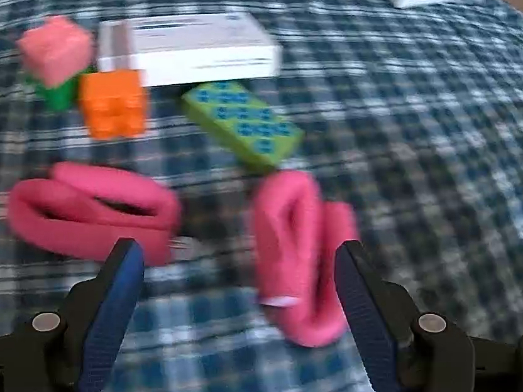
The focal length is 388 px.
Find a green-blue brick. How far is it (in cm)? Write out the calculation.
Pixel: (242, 128)
Endpoints: (196, 84), (288, 159)
Size in the image = √((288 − 196)² + (159 − 84)²) = 119 px
Physical size ≈ 6.6 cm
Depth = focal length × physical size / size in the image = 388 × 6.6 / 119 = 21.5 cm
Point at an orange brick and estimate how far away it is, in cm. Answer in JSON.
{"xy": [113, 102], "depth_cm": 18.1}
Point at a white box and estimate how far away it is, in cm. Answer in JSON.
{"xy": [192, 46], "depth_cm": 20.6}
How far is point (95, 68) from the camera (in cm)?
21.1
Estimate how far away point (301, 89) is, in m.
0.248
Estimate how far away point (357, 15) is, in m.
0.322
